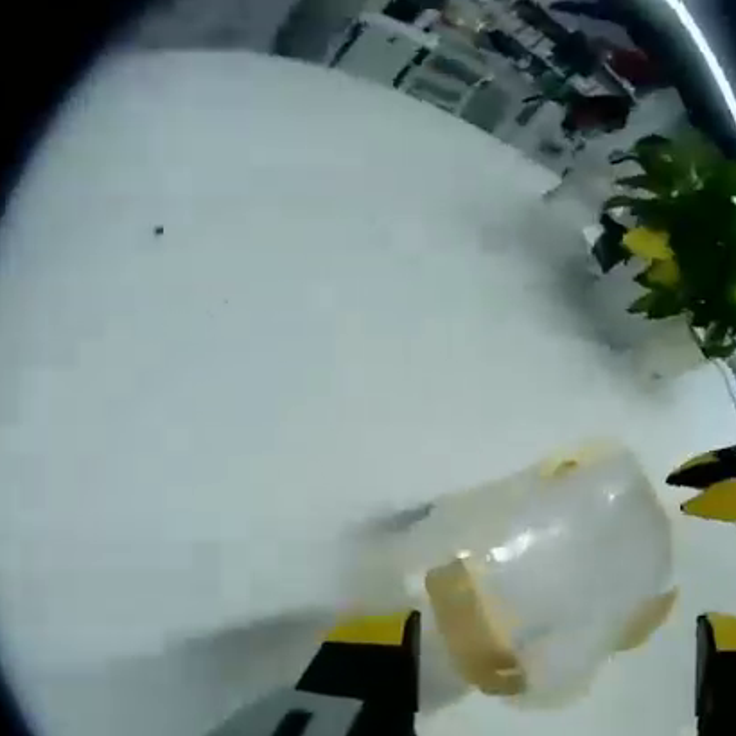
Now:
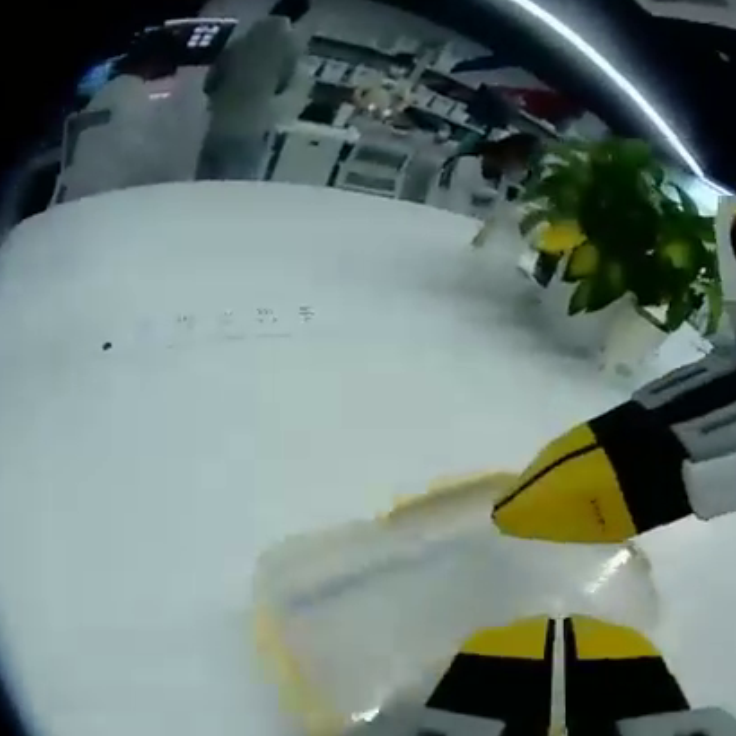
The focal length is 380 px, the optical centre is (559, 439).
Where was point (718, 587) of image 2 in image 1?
[685, 595]
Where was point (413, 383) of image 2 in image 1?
[484, 347]
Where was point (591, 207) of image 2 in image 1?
[681, 223]
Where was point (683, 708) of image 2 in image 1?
on the gripper
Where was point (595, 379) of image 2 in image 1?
[631, 379]
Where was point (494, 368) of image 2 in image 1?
[551, 346]
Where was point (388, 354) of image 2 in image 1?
[464, 309]
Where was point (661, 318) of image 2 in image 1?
[703, 339]
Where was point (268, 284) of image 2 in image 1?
[350, 195]
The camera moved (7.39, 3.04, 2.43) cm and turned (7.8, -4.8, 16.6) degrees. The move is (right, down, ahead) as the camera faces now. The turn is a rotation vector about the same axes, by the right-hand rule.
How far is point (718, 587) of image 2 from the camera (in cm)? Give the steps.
Same point in image 1: (685, 595)
Lens distortion: too large to triangulate
Estimated depth ≈ 34.1 cm
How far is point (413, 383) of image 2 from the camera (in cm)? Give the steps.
Same point in image 1: (484, 347)
Lens distortion: too large to triangulate
Estimated depth ≈ 31.1 cm
